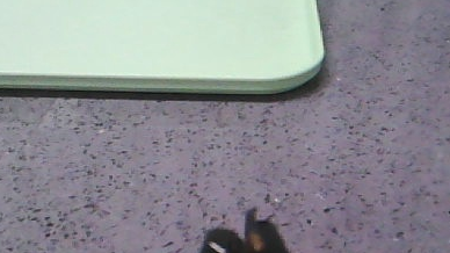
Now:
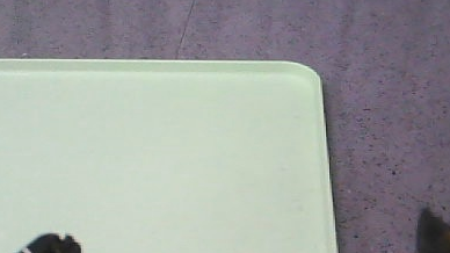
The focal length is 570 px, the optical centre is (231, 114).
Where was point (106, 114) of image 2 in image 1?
out of view
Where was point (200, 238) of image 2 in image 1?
[176, 46]
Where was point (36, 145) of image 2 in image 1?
out of view
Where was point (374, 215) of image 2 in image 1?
[361, 34]
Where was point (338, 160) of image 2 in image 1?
[324, 2]
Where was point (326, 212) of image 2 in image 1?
[311, 27]
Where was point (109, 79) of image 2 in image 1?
out of view
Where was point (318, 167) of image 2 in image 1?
[303, 4]
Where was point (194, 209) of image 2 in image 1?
[171, 28]
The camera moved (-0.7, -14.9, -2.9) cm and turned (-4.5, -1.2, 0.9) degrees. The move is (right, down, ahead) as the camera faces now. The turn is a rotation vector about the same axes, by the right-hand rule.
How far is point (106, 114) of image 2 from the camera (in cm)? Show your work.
In image 1: out of view, so can't triangulate
Depth ≈ 47.8 cm
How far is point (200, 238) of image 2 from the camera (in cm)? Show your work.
In image 1: (176, 46)
Lens distortion: small
Without the rotation = (176, 46) rotated by (4.5, 1.2, -0.9) degrees = (186, 1)
Shift in y = 1 − 238 = -237 px
Pixels from centre = 1 − 114 = -113 px
Depth = (focal length × move down − pixels from centre × move ahead) ÷ shift = (570 × (-14.9) − (-113) × (-2.9)) ÷ (-237) = (-8493 − 327.7) ÷ (-237) = -8820.7 ÷ (-237) = 37.2 cm
